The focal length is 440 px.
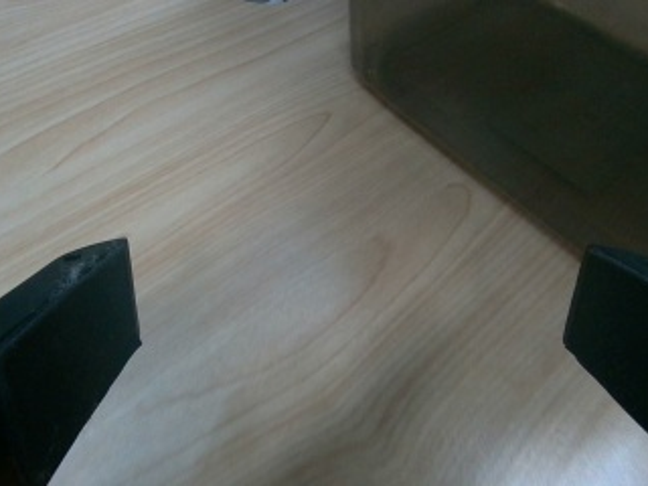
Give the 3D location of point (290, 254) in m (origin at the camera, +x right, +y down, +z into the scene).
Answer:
(-0.012, 0.004, 0.157)

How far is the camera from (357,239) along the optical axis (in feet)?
0.528

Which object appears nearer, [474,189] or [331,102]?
[474,189]

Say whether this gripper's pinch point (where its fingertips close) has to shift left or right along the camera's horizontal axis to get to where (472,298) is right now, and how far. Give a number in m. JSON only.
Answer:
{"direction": "right", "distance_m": 0.045}

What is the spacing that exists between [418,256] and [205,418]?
0.290ft

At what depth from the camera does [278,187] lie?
0.171m

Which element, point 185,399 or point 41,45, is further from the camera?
point 41,45

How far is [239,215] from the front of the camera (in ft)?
0.539

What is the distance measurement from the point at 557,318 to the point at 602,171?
0.072 meters

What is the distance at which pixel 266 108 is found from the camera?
7.57 inches

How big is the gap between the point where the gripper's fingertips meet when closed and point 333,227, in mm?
51

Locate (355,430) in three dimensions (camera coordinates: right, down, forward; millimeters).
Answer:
(9, 55, 129)

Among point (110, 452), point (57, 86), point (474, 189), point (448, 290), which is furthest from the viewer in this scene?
point (57, 86)

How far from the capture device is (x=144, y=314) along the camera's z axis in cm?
14.3

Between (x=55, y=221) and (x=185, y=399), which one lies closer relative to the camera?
(x=185, y=399)

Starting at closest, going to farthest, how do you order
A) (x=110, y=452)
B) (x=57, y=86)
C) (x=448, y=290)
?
(x=110, y=452), (x=448, y=290), (x=57, y=86)

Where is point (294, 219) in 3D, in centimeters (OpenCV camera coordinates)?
(-1.1, -0.9, 16.4)

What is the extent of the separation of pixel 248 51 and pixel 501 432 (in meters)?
0.190

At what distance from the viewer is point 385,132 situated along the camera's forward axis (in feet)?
0.615

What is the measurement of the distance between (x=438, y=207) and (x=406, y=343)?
0.056m

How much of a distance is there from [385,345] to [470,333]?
0.029m

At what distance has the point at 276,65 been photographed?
0.206 m

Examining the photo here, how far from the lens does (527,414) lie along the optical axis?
5.23 inches

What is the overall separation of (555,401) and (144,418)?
0.124 m

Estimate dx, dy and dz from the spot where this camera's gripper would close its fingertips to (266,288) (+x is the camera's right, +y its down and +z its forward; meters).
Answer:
(-0.026, 0.008, 0.036)

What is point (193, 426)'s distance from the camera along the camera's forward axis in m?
0.127

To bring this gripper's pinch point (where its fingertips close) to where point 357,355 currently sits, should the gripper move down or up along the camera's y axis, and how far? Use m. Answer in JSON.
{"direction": "down", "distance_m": 0.028}
